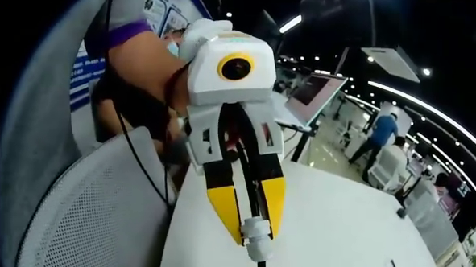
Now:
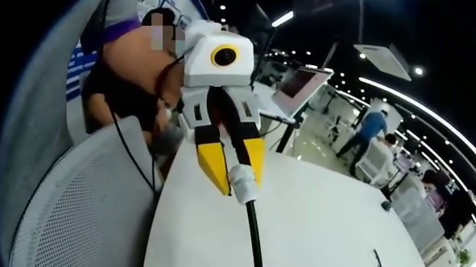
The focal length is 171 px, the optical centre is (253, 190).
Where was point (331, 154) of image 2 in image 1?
[343, 161]
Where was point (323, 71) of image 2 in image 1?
[336, 76]
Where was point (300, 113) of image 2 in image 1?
[315, 121]
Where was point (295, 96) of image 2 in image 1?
[310, 103]
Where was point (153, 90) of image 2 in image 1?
[163, 98]
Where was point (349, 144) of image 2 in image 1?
[361, 149]
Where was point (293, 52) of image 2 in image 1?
[302, 58]
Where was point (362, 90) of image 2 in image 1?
[372, 94]
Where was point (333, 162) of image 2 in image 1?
[345, 169]
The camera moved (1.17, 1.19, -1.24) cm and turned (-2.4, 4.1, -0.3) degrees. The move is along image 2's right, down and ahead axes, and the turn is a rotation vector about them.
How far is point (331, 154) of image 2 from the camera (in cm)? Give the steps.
Match in image 1: (343, 161)
Lens distortion: too large to triangulate
Estimated depth ≈ 363.4 cm
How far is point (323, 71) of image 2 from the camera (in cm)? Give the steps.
Match in image 1: (336, 76)
Lens distortion: too large to triangulate
Estimated depth ≈ 48.4 cm
